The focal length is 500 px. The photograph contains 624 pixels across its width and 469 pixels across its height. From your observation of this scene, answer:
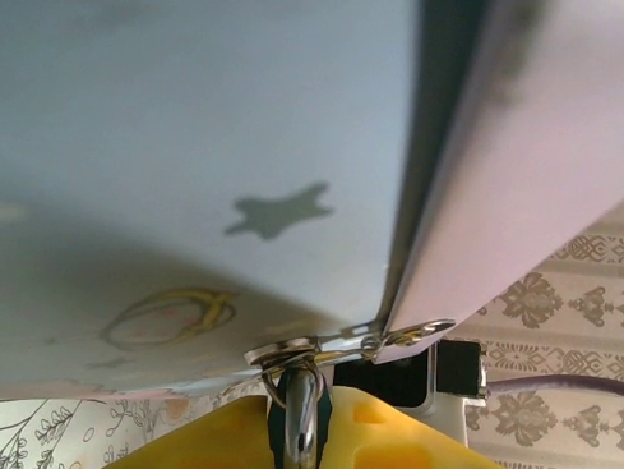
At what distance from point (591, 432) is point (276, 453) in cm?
65.8

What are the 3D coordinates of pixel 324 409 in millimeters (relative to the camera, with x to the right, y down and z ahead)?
(2, 29, 83)

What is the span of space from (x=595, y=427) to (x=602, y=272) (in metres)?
0.184

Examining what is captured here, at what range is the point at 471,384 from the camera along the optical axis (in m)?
0.204

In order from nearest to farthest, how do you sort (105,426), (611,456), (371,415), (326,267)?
(326,267), (371,415), (105,426), (611,456)

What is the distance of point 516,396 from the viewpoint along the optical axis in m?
0.613

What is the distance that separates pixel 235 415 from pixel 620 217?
67.1 centimetres

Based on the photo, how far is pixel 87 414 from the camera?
0.565 feet

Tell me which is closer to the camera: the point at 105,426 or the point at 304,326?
the point at 304,326

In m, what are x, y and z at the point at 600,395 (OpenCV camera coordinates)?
(0.343, 0.192, 0.603)

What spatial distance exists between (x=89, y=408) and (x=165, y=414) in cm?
7.5

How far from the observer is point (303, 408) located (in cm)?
7.4

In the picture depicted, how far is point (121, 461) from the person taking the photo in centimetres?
6.7

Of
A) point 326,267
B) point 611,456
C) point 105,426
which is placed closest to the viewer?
point 326,267

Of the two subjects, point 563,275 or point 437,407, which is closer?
point 437,407

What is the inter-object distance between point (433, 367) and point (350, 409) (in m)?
0.130

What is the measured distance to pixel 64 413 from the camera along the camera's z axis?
6.22 inches

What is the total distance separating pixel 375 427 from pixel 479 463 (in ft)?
0.053

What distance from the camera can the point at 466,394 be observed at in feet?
0.664

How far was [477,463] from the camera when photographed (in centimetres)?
6.7

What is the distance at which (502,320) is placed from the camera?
24.57 inches

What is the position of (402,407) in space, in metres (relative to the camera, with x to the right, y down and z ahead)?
(0.036, 0.069, 0.200)

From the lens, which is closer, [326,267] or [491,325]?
[326,267]
